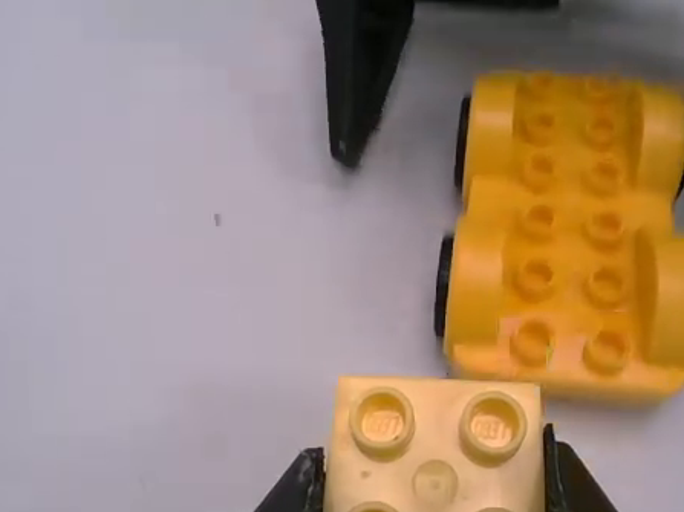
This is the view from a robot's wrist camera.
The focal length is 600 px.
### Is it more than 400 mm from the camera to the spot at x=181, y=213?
nope

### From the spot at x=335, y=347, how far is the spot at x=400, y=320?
18 mm

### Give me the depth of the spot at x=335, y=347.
About 157 mm from the camera.

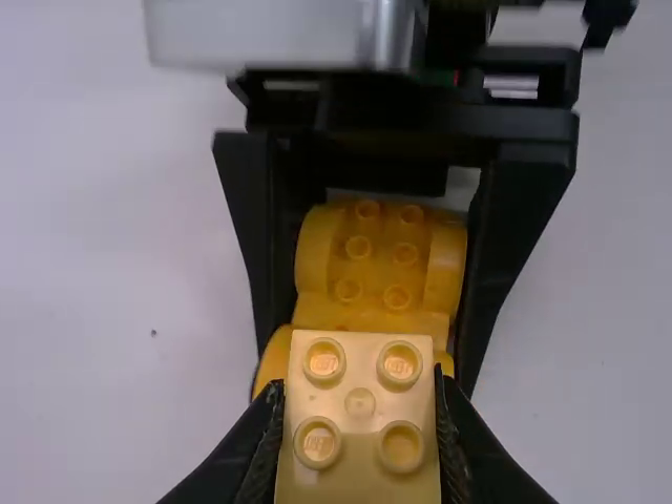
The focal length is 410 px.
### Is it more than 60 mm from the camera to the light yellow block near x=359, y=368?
yep

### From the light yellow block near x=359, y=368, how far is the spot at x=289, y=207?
62 mm

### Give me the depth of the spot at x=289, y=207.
About 133 mm from the camera.

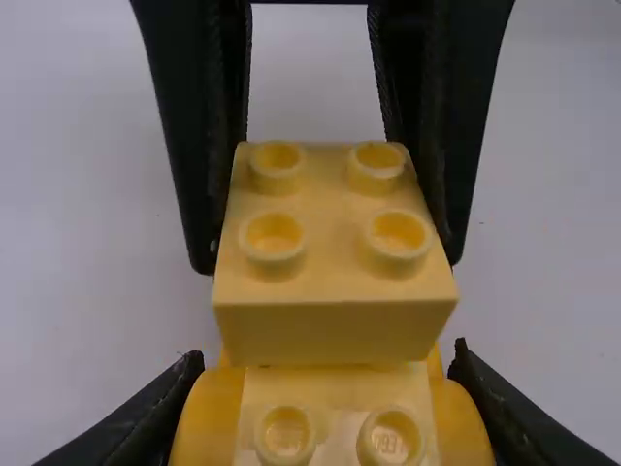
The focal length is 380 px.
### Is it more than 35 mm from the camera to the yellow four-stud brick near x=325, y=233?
yep

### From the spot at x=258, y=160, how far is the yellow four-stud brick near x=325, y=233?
18 mm

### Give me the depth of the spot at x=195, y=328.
About 112 mm from the camera.

